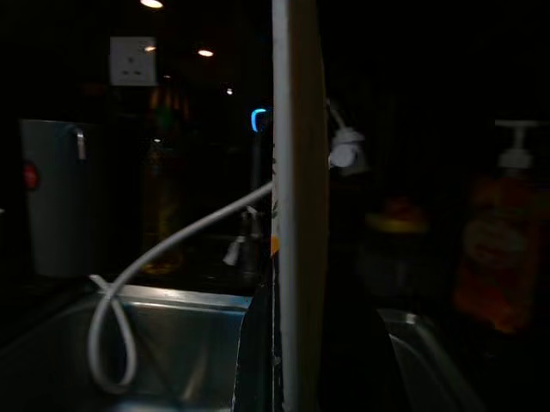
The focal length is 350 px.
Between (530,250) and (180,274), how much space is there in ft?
1.668

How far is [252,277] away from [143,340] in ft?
0.621

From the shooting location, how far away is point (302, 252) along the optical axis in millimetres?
62

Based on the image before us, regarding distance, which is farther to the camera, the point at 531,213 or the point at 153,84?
the point at 153,84

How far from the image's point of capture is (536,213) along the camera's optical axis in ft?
1.397

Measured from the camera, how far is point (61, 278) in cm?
53.2

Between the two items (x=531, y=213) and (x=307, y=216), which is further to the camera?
(x=531, y=213)

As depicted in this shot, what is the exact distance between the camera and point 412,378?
1.420 ft

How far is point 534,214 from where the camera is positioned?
427 mm

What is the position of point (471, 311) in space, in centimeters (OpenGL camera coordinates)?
(27.2, -15.5, -47.9)

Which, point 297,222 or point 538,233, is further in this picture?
point 538,233

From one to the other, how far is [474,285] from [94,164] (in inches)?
22.59

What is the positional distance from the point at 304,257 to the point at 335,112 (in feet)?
1.373

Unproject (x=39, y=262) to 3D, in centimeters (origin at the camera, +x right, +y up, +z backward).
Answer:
(-36.1, -9.7, -53.4)

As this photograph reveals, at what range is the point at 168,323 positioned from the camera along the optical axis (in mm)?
526

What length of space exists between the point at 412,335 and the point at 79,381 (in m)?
0.482

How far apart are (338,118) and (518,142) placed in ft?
0.777

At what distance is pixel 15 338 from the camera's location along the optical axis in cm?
41.5

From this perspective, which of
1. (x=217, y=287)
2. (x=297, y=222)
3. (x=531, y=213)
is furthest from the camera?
(x=217, y=287)

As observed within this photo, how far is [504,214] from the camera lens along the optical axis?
1.460ft

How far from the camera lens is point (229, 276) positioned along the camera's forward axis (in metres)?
0.589

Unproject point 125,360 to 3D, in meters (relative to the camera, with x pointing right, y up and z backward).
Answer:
(-0.224, -0.243, -0.522)

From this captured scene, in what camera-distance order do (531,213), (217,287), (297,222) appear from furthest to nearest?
1. (217,287)
2. (531,213)
3. (297,222)
